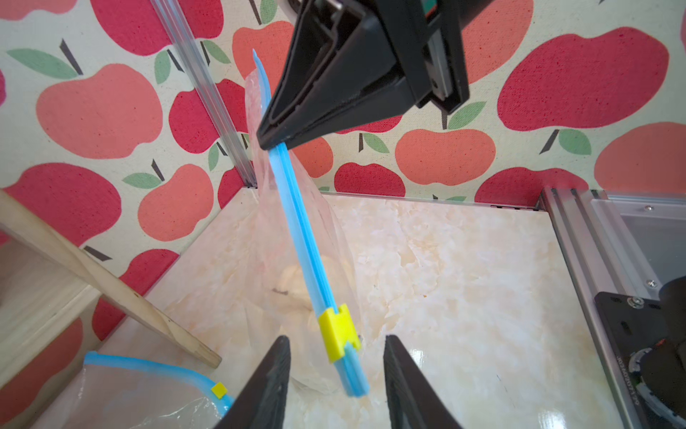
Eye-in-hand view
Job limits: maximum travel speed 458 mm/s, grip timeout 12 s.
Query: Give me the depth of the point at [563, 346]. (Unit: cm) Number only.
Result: 29.1
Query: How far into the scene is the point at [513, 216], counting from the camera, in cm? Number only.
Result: 43.9
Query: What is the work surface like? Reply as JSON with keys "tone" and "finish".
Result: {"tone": "pale cream", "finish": "shiny"}
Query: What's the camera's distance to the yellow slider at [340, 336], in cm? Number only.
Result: 8.9
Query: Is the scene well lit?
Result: Yes, the scene is brightly lit.
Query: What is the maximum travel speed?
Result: The maximum travel speed is 458 mm/s.
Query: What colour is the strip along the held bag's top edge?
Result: Bright blue
